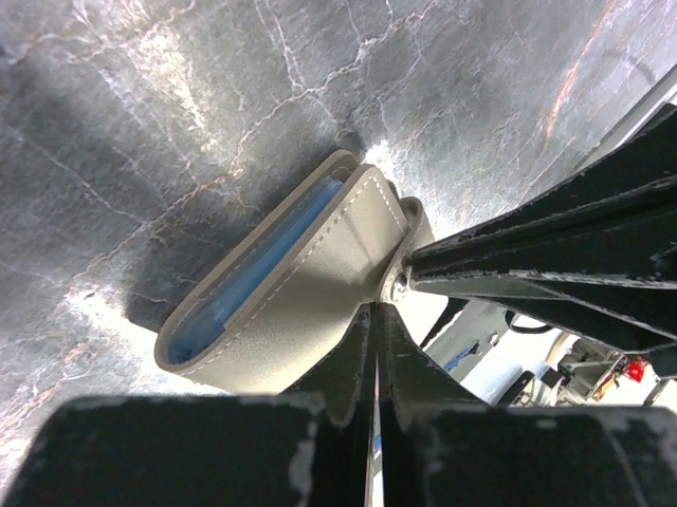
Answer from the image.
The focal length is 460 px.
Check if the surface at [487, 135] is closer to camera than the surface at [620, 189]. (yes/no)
no
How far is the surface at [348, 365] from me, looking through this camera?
approximately 9.2 cm
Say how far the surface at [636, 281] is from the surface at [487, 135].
approximately 10.1 cm
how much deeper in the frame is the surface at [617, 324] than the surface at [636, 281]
approximately 4.2 cm
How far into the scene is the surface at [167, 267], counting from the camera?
approximately 11.7 cm
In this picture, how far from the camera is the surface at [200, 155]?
approximately 10.5 cm
